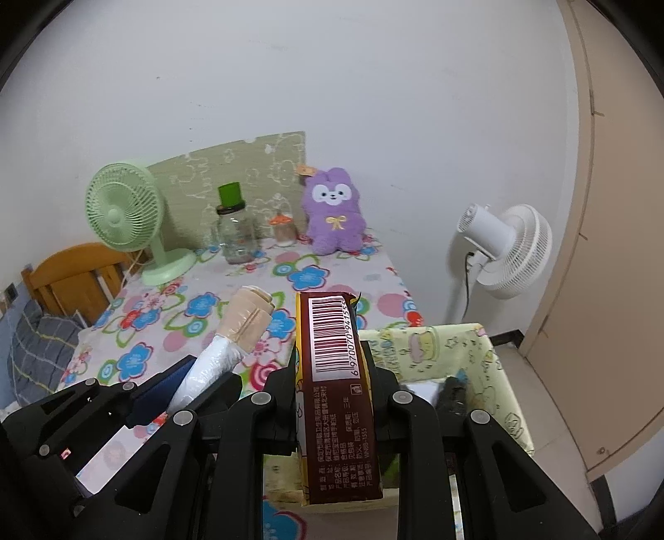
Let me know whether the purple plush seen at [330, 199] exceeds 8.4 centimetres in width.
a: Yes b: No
a
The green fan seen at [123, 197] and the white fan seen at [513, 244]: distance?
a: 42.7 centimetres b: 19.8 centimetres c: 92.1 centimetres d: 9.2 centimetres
c
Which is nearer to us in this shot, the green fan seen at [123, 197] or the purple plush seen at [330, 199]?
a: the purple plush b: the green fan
b
